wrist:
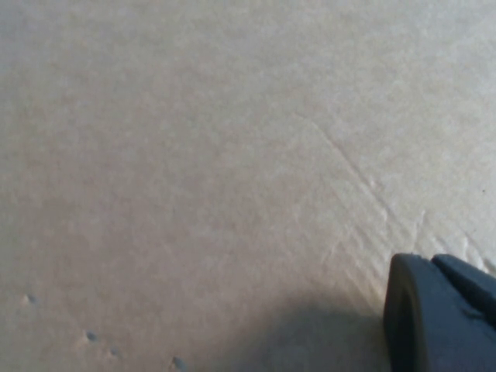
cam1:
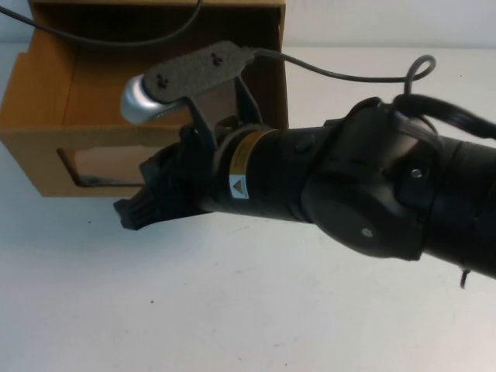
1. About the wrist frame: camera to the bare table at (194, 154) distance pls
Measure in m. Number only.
0.133
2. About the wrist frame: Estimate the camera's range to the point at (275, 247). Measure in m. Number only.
0.122
